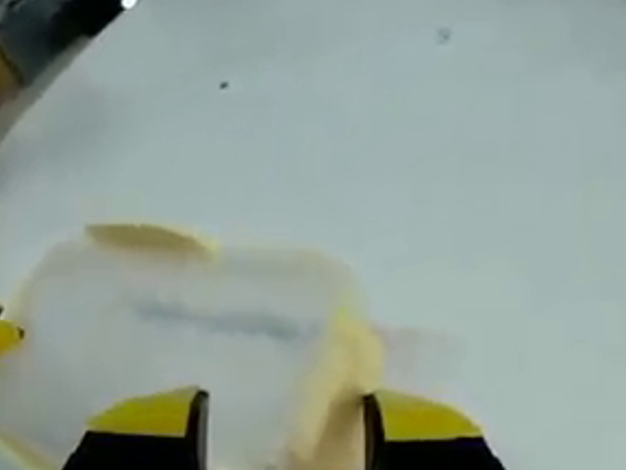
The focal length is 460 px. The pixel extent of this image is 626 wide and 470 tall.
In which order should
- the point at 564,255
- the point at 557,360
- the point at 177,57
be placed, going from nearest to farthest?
the point at 557,360 → the point at 564,255 → the point at 177,57

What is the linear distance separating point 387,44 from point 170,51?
1.079ft

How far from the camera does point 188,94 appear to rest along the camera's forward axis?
445 mm

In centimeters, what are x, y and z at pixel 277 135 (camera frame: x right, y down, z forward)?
(-2.6, -7.4, 33.8)

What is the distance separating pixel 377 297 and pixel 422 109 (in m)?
0.143

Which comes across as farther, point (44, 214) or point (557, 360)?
point (44, 214)

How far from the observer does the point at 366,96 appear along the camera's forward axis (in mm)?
329

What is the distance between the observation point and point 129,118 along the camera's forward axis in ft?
1.529

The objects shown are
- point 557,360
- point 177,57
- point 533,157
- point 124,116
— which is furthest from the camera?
point 177,57

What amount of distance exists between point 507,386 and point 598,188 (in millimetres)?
116

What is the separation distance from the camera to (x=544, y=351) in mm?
173

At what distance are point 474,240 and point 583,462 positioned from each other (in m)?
0.120

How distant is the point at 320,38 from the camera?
1.375 feet

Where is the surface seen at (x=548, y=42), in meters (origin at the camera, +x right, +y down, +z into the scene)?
(0.182, -0.140, 0.294)

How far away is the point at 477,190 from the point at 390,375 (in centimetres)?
11.0

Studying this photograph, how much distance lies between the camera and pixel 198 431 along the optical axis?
0.092 metres

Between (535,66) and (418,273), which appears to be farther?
(535,66)

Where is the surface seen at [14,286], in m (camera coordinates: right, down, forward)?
(-0.262, 0.052, 0.345)

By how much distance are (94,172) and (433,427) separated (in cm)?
41.5

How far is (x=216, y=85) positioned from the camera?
1.417 ft

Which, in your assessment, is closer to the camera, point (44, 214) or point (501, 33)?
point (501, 33)

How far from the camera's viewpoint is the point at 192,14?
2.117ft

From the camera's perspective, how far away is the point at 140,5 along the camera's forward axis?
0.870m
